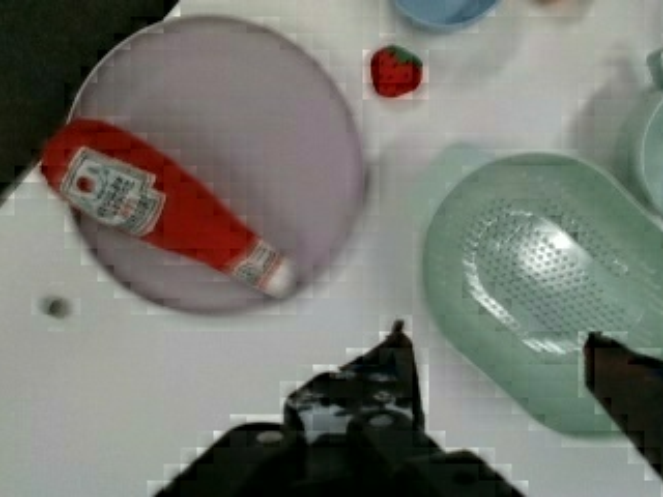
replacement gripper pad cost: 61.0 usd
Could you estimate how far the point at 548,348 is from the camera in cm? Return JSON.
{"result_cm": 53.2}

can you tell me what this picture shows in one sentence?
a gripper's view of a white surface with a toy-like ketchup bottle on a round plate, a small strawberry, a pale green strainer and parts of other dishes at the edges.

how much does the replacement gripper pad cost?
61.0 usd

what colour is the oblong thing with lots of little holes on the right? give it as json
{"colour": "green"}

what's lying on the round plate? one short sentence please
a red ketchup bottle is lying on the plate.

How far does the strainer located at 562,280 lie from the point of view of this shot in cm? Return JSON.
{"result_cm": 53.4}

